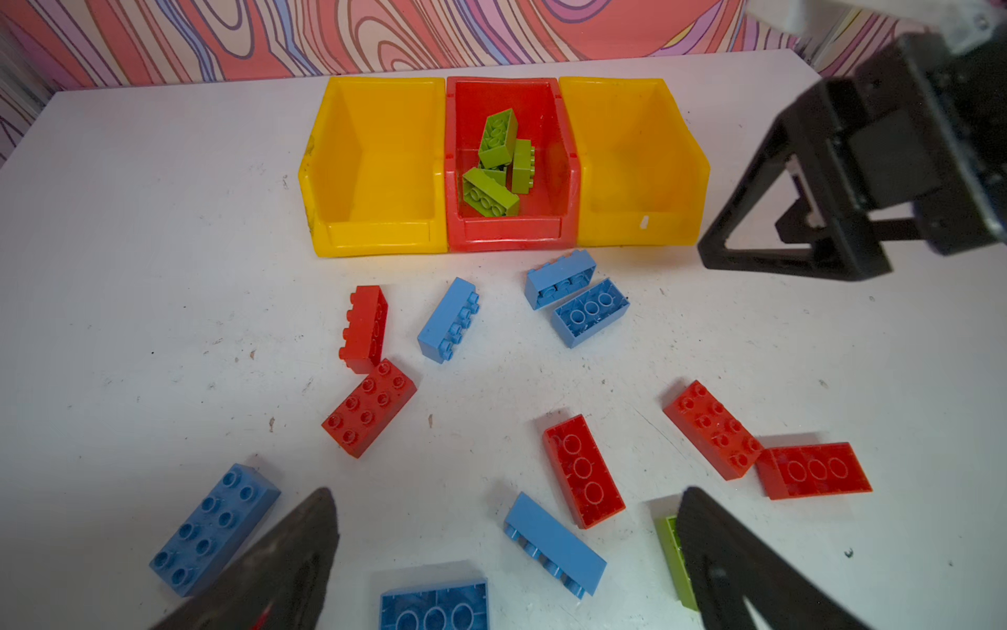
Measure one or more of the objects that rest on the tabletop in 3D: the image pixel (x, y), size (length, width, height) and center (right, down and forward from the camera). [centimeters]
1. red toy brick: [592, 496]; [6.4, 3.4, 2.2]; [5.5, 10.6, 25.9] cm
2. red toy brick: [356, 423]; [6.1, 3.5, 2.3]; [-10.1, 6.7, 27.5] cm
3. red toy brick: [361, 352]; [6.1, 2.7, 3.1]; [-11.5, 1.4, 30.0] cm
4. blue toy brick: [445, 329]; [6.5, 2.7, 3.2]; [-4.4, 0.8, 30.6] cm
5. blue toy brick: [581, 317]; [7.0, 3.7, 2.5]; [7.7, 0.0, 31.9] cm

